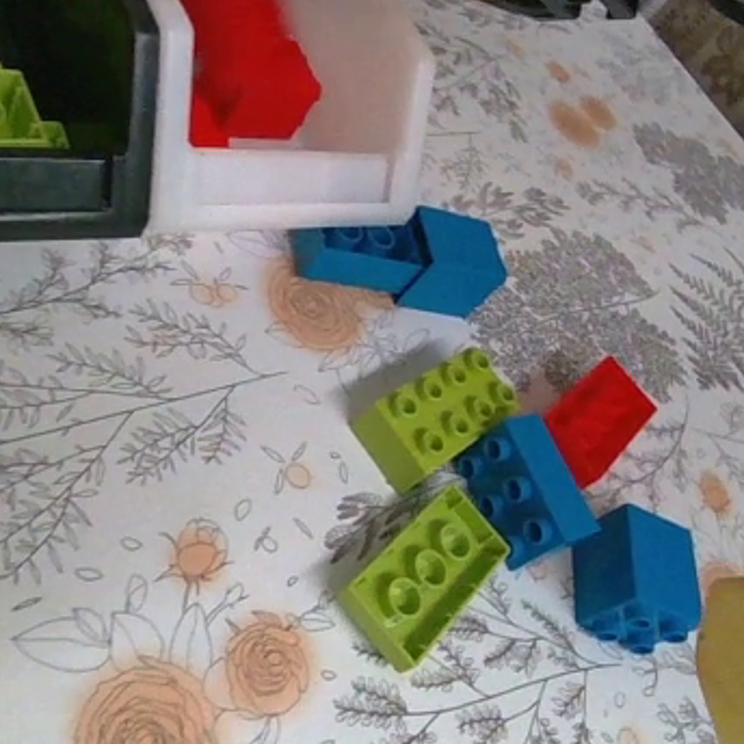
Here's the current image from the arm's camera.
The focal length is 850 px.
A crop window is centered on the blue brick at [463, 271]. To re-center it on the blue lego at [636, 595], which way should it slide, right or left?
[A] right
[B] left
[A]
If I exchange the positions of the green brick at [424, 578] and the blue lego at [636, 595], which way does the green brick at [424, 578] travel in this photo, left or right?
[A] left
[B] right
[B]
